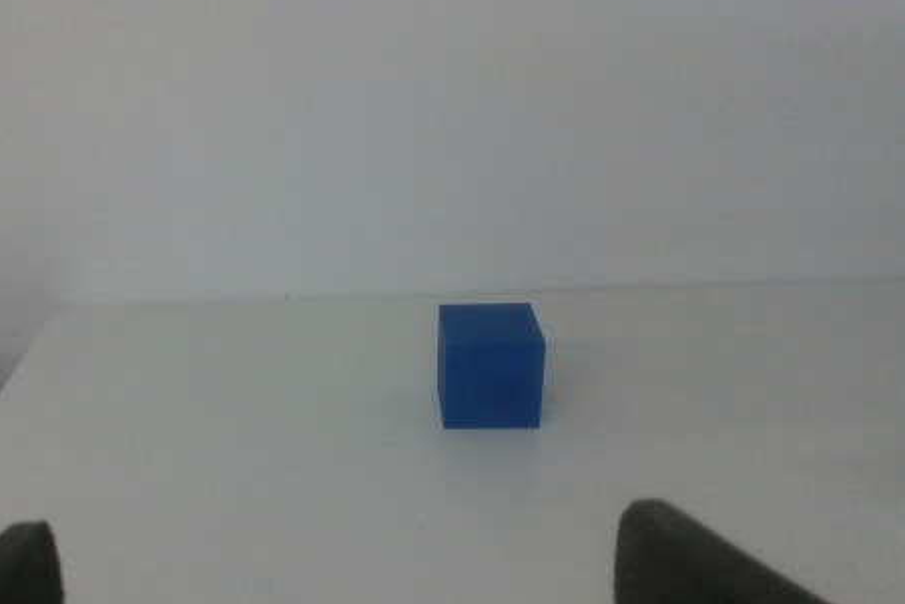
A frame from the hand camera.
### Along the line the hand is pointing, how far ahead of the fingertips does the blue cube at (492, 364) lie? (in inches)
12.9in

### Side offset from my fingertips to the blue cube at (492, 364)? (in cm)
right: 8.6cm

